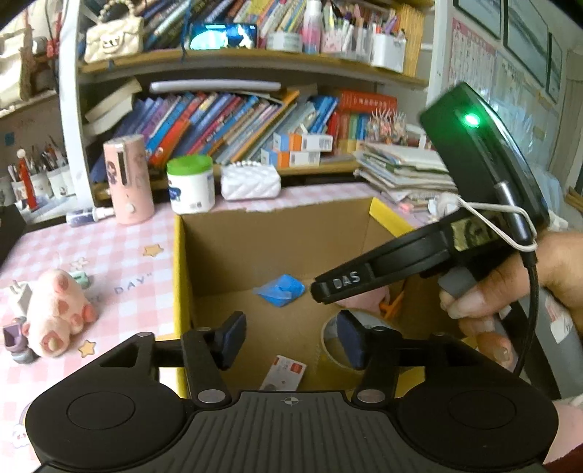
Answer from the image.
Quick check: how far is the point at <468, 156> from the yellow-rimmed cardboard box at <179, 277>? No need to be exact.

Approx. 0.21 meters

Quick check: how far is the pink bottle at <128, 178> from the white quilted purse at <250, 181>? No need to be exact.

Approx. 0.25 meters

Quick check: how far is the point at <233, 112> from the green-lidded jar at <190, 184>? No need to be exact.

Approx. 0.25 meters

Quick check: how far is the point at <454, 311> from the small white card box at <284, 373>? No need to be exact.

Approx. 0.16 meters

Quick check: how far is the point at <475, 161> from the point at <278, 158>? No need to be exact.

Approx. 0.58 meters

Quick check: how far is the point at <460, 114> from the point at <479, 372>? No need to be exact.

Approx. 0.13 meters

